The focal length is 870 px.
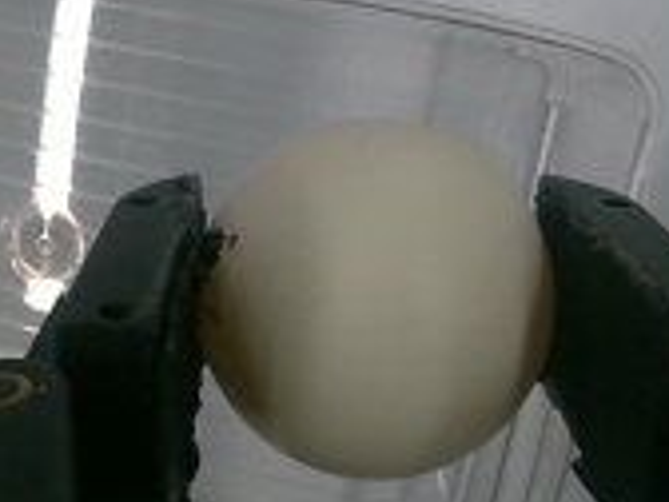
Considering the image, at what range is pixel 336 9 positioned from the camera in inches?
8.64

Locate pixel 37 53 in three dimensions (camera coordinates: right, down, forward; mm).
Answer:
(-81, -54, 228)

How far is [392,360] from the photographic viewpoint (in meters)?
0.077

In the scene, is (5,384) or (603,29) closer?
(5,384)

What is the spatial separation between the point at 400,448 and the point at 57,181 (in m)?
0.185

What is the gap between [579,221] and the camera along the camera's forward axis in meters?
0.085

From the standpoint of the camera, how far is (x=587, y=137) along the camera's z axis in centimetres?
22.6

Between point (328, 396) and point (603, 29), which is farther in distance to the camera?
point (603, 29)

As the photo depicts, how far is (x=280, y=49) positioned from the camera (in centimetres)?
22.3

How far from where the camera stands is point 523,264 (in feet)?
0.276

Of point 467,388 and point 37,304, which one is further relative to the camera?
point 37,304

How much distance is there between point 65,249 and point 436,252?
0.618 ft

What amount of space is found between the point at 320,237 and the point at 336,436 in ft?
0.059

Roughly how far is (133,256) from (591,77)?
172mm

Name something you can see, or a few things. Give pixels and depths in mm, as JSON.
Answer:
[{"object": "white ball", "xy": [376, 300], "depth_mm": 77}]

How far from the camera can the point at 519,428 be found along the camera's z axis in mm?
255

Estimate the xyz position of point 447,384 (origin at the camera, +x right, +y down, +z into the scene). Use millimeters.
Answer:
(10, 12, 78)

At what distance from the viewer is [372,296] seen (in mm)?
77
